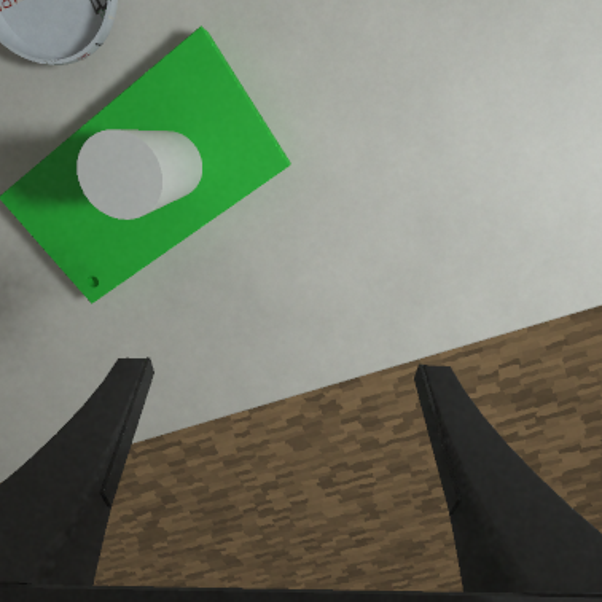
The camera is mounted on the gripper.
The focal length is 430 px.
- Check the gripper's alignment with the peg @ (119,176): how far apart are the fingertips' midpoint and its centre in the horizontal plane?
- About 7 centimetres.
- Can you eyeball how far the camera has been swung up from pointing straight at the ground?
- About 21°.
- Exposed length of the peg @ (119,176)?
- About 6 centimetres.
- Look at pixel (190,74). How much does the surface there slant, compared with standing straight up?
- About 90°.
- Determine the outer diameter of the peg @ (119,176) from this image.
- About 3 centimetres.
